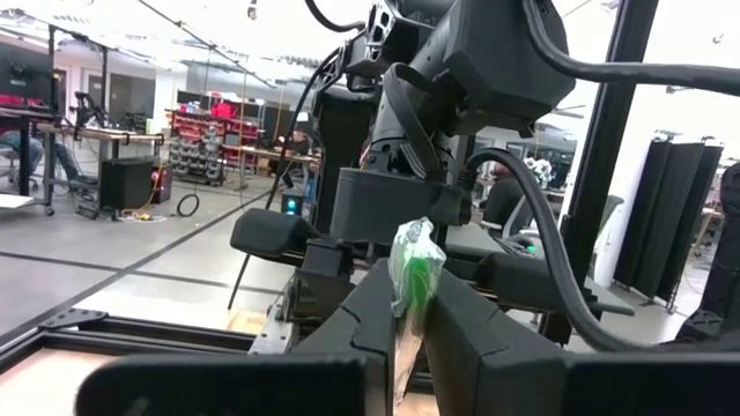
Operator: By what amount is the spot at pixel column 612, row 281 deeper than the spot at pixel column 474, row 268?
Robot: 348 cm
Operator: Guess how far the green toothbrush at pixel column 414, row 265 is from the lens.
Robot: 9 cm
Operator: Find the distance between the spot at pixel column 312, row 235 and the camera.
Robot: 23 cm
Operator: Compute the norm of the vector from the green toothbrush at pixel column 414, row 265 to the spot at pixel column 168, row 86.
Robot: 529 cm
